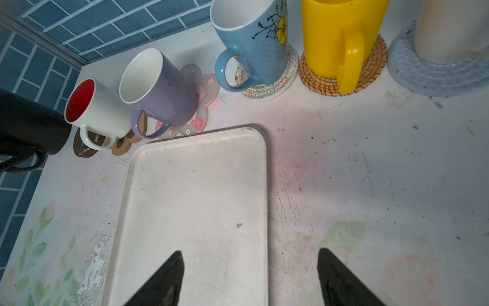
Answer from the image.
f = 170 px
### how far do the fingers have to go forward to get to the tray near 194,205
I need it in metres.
0.147 metres.

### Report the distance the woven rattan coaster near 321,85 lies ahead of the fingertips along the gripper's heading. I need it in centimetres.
19.3 centimetres.

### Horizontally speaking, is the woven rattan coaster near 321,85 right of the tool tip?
Yep.

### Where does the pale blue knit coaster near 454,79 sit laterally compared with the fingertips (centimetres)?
22.3 centimetres to the right.

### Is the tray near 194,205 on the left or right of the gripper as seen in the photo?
Left.

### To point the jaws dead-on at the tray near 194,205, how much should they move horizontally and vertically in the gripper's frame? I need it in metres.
0.080 metres to the left; 0.092 metres down.

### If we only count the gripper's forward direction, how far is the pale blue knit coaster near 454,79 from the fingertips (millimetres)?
138 millimetres.

